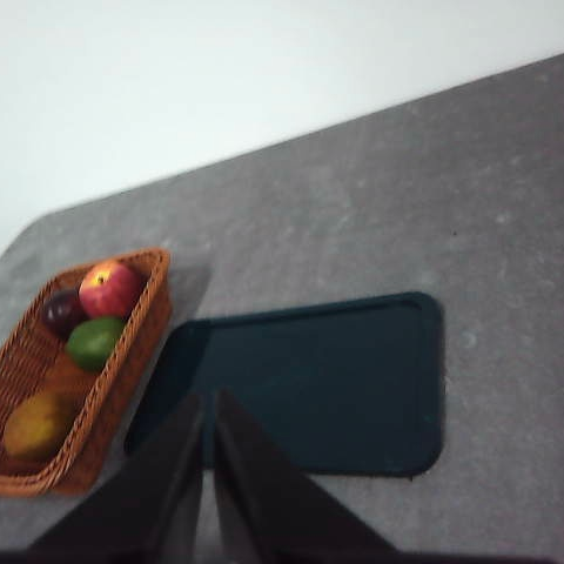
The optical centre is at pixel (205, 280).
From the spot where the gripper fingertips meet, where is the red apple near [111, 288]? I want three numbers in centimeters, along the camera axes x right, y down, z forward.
-10.1, -2.1, 43.8
